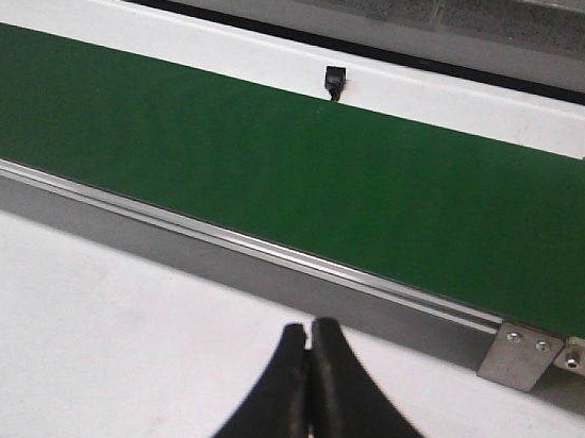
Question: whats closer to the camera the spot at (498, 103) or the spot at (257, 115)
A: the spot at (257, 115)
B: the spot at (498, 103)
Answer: A

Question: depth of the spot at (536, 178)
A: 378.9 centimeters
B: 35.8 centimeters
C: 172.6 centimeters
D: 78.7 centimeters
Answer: B

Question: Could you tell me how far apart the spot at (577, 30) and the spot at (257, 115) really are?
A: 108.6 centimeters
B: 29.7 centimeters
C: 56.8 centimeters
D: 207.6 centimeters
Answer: B

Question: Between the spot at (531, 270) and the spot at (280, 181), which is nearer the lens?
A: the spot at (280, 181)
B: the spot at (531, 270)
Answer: B

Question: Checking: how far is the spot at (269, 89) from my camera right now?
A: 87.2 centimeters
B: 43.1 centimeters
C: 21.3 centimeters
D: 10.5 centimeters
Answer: B

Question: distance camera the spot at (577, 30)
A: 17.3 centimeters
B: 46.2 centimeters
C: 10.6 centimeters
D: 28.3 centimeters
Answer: B

